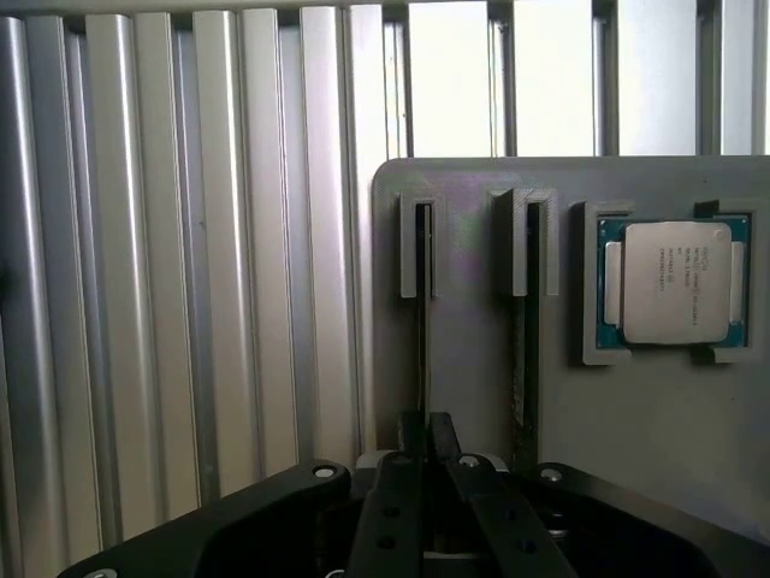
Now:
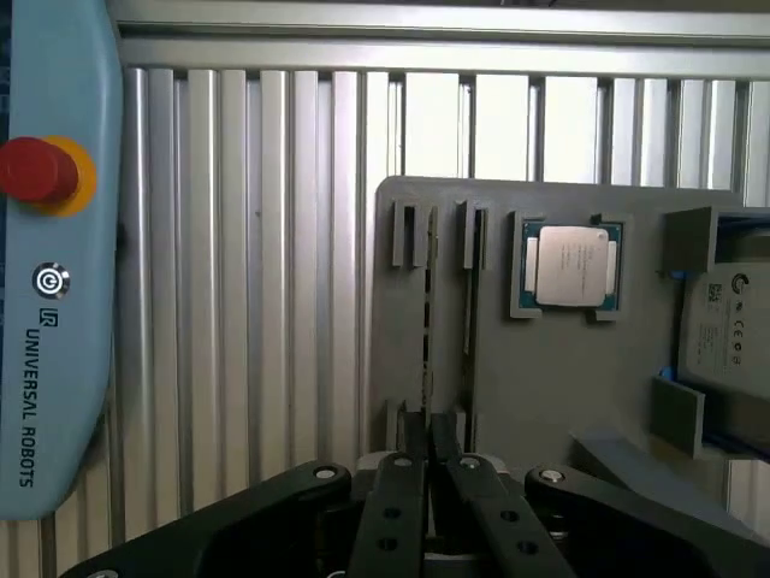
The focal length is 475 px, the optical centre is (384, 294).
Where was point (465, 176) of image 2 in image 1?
[501, 153]
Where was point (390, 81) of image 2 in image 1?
[385, 20]
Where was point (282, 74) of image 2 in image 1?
[224, 15]
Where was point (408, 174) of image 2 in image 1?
[418, 154]
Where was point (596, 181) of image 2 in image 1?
[696, 152]
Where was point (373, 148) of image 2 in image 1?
[365, 118]
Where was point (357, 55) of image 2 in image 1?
out of view
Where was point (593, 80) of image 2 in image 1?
[690, 2]
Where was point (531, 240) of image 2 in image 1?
[611, 245]
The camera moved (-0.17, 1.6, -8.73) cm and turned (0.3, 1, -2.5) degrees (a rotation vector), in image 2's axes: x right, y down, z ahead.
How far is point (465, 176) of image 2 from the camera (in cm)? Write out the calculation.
Match in image 1: (501, 153)
Lens distortion: small
Without the rotation = (501, 153) rotated by (-0.3, -1, 2.5) degrees = (498, 161)
Disparity in x = 498 − 465 = 33 px
Pixels from centre = 498 − 384 = 114 px
Depth = (focal length × move right − pixels from centre × move ahead) / disparity = (475 × (-0.17) − 114 × (-8.73)) / 33 = (-80.75 − (-995.22)) / 33 = 914.47 / 33 = 27.7 cm
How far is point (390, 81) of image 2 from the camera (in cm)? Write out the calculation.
Match in image 1: (385, 20)
Lens distortion: small
Without the rotation = (385, 20) rotated by (-0.3, -1, 2.5) degrees = (389, 23)
Disparity in y = 23 − 81 = -58 px
Pixels from centre = 23 − 294 = -271 px
Depth = (focal length × move down − pixels from centre × move ahead) / disparity = (475 × 1.6 − (-271) × (-8.73)) / (-58) = (760 − 2365.83) / (-58) = -1605.83 / (-58) = 27.7 cm
